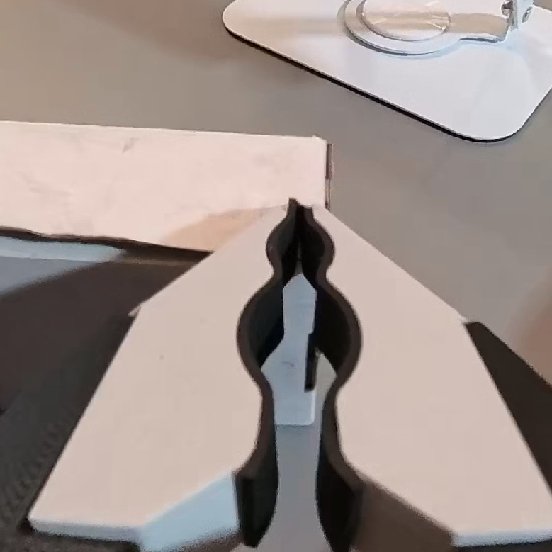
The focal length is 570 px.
For this image, determine the depth of the spot at pixel (455, 269). Answer in inches. Just the number. Answer: 10.9
depth of the spot at pixel (350, 373)
Answer in inches. Just the number. Answer: 3.3
How much distance lies between the spot at pixel (52, 0) and the spot at pixel (124, 523), point to point? Answer in inches. Just the number. Answer: 17.9
What depth would a depth sensor at the camera report for the spot at pixel (457, 84)? Answer in inches. Just the number. Answer: 14.1
Would you say the spot at pixel (130, 509) lies more than 1.6 inches from where the camera is? True or false? Answer: True
How far away from the viewer does the spot at pixel (124, 523) sit? Answer in inches. Just the number. Answer: 2.6
